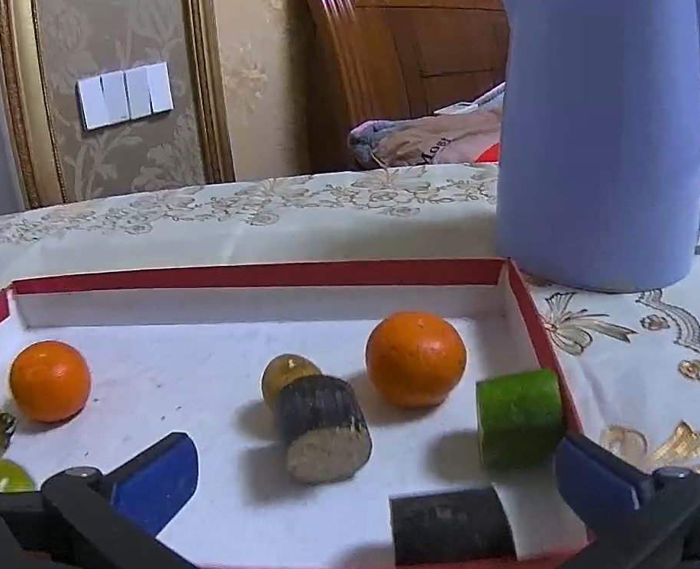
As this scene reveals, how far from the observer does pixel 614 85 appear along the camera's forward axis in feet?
0.960

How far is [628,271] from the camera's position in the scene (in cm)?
32.5

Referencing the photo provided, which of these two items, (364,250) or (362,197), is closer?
(364,250)

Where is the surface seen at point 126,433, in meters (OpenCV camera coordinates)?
(-0.105, 0.068, 0.244)

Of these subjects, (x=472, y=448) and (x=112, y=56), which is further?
(x=112, y=56)

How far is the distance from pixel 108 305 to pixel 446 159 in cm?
77.8

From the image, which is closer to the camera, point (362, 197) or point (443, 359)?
point (443, 359)

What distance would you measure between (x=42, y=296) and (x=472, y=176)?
0.417m

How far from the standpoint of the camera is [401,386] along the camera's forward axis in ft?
0.754

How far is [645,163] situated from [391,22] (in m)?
1.083

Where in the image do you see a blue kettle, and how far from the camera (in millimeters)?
(614, 123), 301 millimeters

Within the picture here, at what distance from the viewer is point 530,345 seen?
0.818ft

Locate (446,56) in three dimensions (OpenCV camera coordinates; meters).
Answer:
(0.241, -0.587, 1.363)

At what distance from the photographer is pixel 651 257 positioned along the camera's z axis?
32.2 cm

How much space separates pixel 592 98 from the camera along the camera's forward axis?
0.301 metres

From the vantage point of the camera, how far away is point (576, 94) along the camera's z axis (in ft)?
1.005

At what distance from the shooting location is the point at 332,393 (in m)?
0.206

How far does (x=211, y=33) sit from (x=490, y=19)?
871mm
